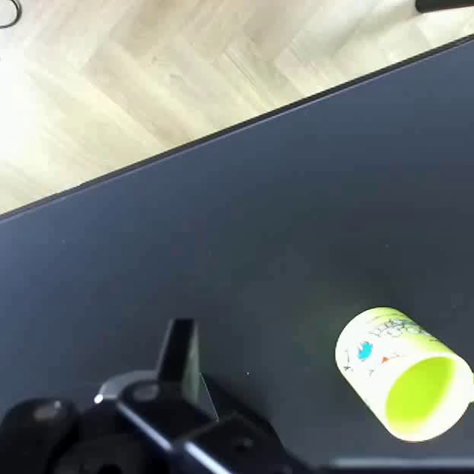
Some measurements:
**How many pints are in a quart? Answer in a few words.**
Two pints

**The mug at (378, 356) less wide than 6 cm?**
No.

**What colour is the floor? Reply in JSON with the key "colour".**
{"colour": "light beige"}

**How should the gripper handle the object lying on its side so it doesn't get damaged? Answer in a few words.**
Grip gently, avoid rolling it

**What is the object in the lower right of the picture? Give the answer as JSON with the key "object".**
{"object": "mug"}

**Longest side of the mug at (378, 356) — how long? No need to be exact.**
13 cm.

